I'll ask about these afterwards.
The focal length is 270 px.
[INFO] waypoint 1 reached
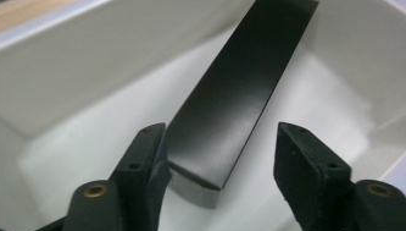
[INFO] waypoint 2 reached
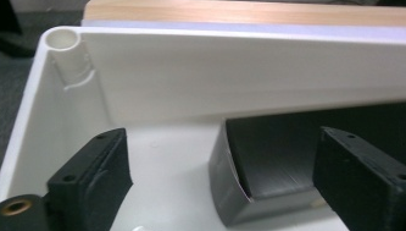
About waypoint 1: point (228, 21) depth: 279 mm
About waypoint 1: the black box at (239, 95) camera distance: 180 mm
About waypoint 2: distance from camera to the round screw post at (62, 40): 135 mm
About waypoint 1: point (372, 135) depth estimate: 228 mm
